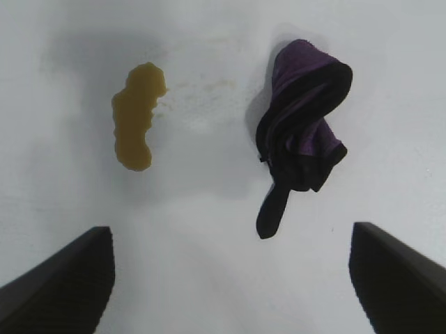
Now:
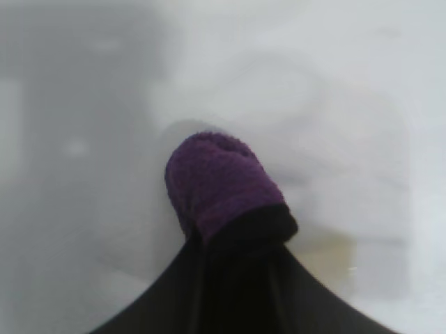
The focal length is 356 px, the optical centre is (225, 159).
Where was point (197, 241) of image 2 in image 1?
on the gripper
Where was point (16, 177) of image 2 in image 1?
[120, 23]
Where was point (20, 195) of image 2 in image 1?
[121, 32]
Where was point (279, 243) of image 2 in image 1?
on the gripper
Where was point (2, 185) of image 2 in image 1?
[114, 27]
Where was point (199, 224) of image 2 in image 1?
on the gripper
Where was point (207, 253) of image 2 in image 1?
on the gripper
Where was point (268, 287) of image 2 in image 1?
on the gripper
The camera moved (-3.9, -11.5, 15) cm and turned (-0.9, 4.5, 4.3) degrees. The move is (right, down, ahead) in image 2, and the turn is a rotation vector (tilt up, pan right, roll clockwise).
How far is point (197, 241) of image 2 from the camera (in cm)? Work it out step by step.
In image 1: it moves with the camera, so can't triangulate
Estimated depth ≈ 10.3 cm
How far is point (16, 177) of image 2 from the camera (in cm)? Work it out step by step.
In image 1: (120, 23)
Lens distortion: small
Corrected for the turn = (120, 23) rotated by (0.9, -4.5, -4.3) degrees = (77, 22)
Shift in y = 22 - 177 = -155 px
Pixels from centre = 22 - 159 = -137 px
Depth = (focal length × move down - pixels from centre × move ahead) / shift = (356 × (-11.5) - (-137) × 15) / (-155) = (-4094 - (-2055)) / (-155) = -2039 / (-155) = 13.2 cm
